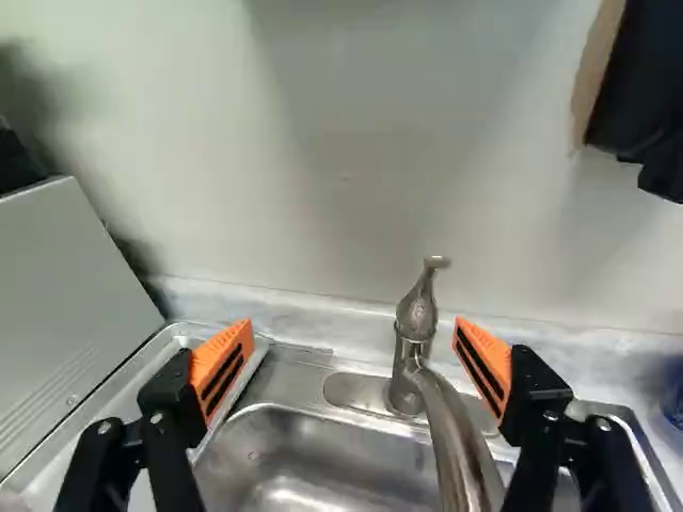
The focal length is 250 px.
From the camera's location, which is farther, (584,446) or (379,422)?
(379,422)

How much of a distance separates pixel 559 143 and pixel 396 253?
215mm

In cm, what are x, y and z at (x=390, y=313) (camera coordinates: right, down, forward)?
(6.2, 7.2, 41.5)

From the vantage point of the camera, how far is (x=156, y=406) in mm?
103

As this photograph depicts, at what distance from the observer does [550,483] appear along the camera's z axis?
81 mm

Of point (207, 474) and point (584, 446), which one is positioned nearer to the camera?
point (584, 446)

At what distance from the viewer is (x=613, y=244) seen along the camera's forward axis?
11.53 inches

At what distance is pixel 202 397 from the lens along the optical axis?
0.12 m

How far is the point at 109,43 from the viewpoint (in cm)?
29.8

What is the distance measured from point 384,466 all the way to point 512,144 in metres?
0.46

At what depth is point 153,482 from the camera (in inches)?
3.26

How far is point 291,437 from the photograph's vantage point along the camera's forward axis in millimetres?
411

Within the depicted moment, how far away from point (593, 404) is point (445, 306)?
24.6 centimetres

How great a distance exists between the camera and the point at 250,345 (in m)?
0.18

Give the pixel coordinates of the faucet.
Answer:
(413, 368)

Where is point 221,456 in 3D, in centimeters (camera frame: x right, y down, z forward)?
(-18.7, 26.8, 36.2)

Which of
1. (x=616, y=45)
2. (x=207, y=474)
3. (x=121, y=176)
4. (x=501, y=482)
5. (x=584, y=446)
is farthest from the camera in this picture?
(x=121, y=176)

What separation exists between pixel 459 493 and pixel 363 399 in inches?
10.22
